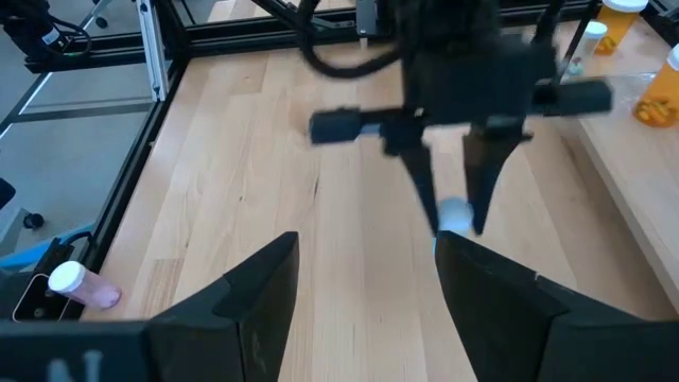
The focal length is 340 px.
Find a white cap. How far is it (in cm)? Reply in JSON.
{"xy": [67, 276], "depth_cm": 29.5}
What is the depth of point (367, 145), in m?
0.425
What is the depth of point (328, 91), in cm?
49.5
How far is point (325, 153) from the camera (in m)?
0.426
